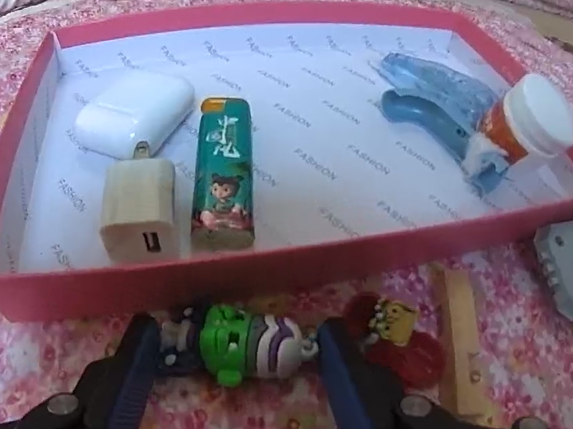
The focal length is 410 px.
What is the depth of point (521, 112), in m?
0.148
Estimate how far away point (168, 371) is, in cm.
11.6
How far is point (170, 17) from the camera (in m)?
0.221
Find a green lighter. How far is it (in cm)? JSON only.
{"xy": [224, 174], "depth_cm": 15.9}
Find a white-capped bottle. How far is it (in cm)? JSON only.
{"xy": [528, 127], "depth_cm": 14.7}
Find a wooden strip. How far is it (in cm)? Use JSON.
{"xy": [464, 345], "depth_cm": 11.7}
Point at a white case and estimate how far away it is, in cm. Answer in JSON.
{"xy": [135, 117], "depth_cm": 16.6}
